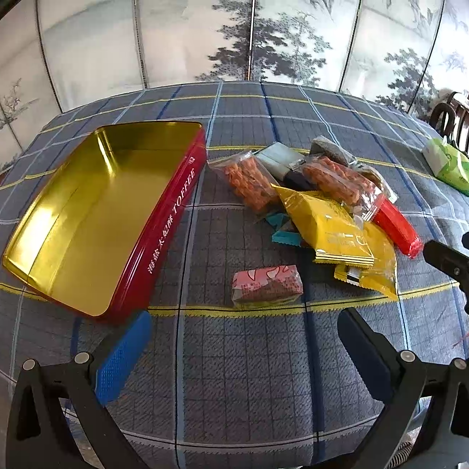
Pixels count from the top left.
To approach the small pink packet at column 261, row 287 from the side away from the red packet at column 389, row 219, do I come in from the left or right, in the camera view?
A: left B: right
A

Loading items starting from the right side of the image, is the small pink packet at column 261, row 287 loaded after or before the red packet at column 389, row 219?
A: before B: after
B

